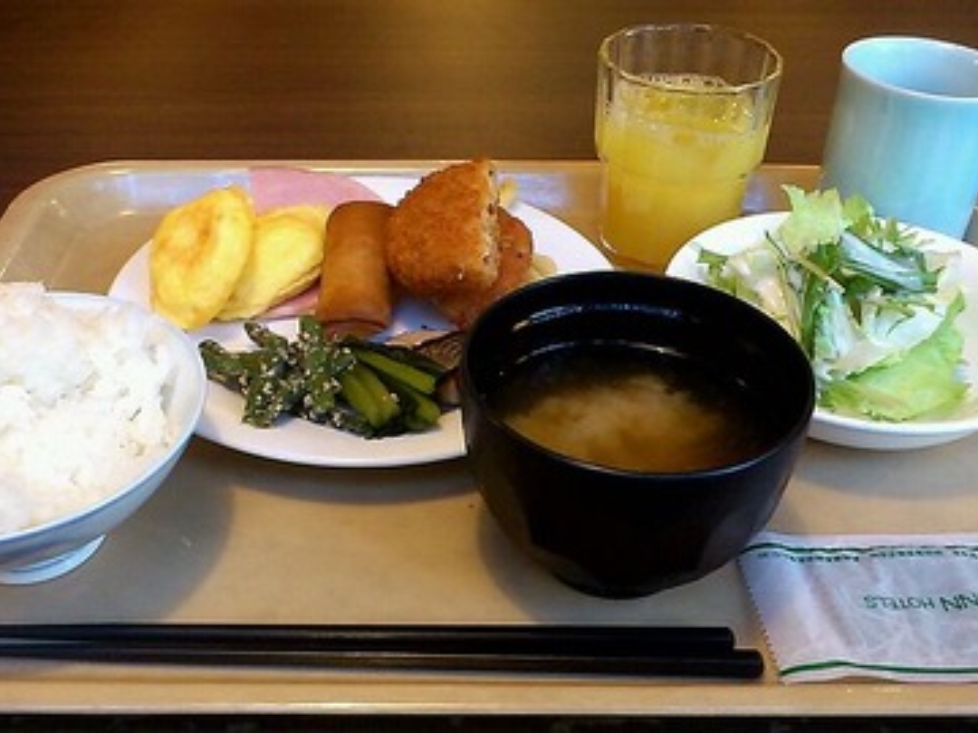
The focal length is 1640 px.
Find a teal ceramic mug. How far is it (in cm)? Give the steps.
Position in the image: (916, 128)
Edges: (886, 215), (946, 42)
Apparent size = √((946 - 886)² + (215 - 42)²) = 183 px
True size ≈ 6.6 cm
Distance from the camera = focal length · true size / apparent size = 1640 · 6.6 / 183 = 59.1 cm
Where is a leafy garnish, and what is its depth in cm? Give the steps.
Position in the image: (857, 305)
Edges: (772, 232), (963, 397)
Apparent size = √((963 - 772)² + (397 - 232)²) = 252 px
True size ≈ 8.2 cm
Distance from the camera = focal length · true size / apparent size = 1640 · 8.2 / 252 = 53.4 cm
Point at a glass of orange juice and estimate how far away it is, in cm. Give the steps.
Position in the image: (677, 134)
Edges: (634, 267), (713, 25)
Apparent size = √((713 - 634)² + (267 - 25)²) = 255 px
True size ≈ 9.4 cm
Distance from the camera = focal length · true size / apparent size = 1640 · 9.4 / 255 = 60.5 cm
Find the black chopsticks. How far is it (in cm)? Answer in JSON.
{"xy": [368, 650], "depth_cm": 44.8}
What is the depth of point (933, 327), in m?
0.532
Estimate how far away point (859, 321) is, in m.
0.527
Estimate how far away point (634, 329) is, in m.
0.489
